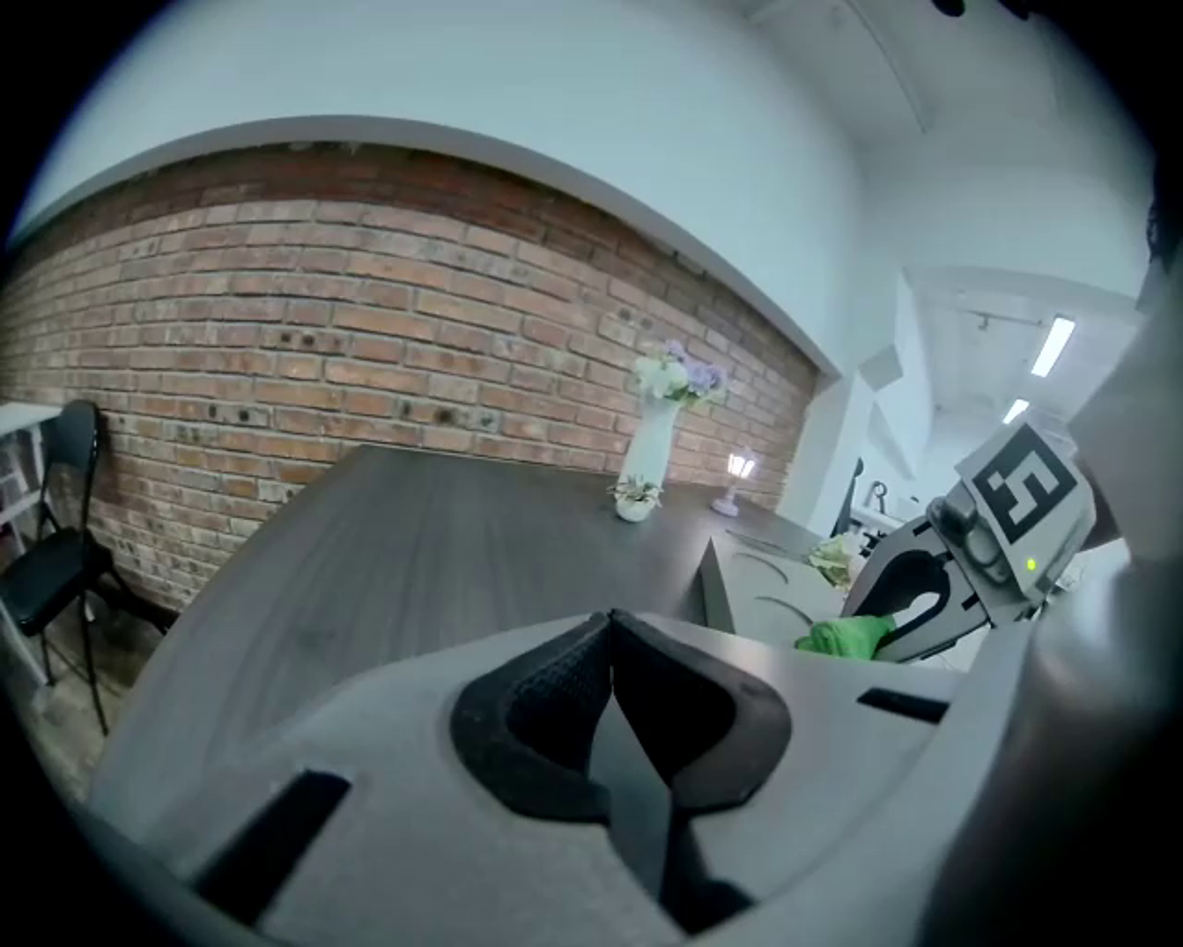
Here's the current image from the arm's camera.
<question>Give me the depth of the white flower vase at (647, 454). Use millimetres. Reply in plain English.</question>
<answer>Roughly 561 mm.</answer>
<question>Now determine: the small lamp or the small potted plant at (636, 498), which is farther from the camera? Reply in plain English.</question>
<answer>It's the small lamp.</answer>
